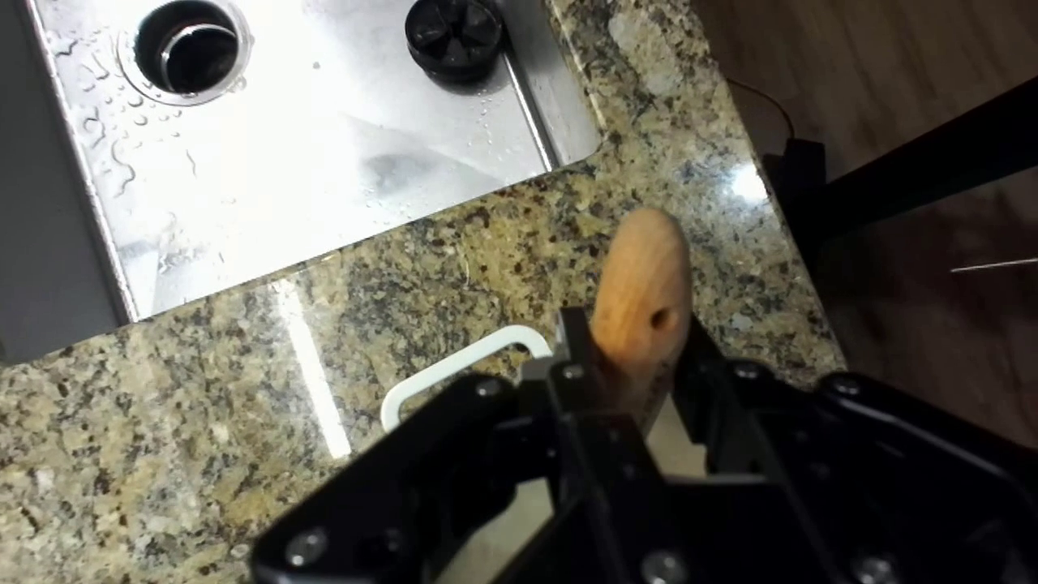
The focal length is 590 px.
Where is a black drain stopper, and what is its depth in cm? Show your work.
Position in the image: (452, 27)
Edges: (408, 41), (502, 41)
Size in the image = 502 - 408 = 94 px
Actual size ≈ 8.1 cm
Distance = focal length * actual size / size in the image = 590 * 8.1 / 94 = 50.8 cm
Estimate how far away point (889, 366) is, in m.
1.261
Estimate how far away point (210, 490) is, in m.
0.347
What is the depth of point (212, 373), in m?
0.353
